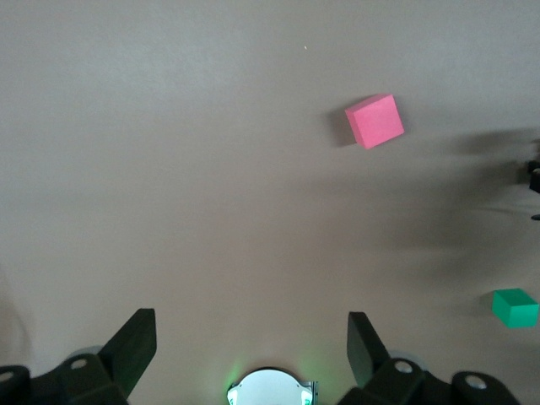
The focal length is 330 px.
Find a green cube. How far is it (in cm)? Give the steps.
Pixel: (515, 307)
Endpoints: (515, 288), (515, 327)
Size in pixels = 327 - 288 = 39 px
Real size ≈ 7.2 cm
Distance from the camera = focal length × real size / size in pixels = 330 × 7.2 / 39 = 60.9 cm
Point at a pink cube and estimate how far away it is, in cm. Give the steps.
Pixel: (374, 118)
Endpoints: (352, 129), (397, 112)
Size in pixels = √((397 - 352)² + (129 - 112)²) = 48 px
Real size ≈ 6.6 cm
Distance from the camera = focal length × real size / size in pixels = 330 × 6.6 / 48 = 45.4 cm
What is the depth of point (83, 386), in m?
0.092
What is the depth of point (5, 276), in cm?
64.8
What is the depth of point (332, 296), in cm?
64.5
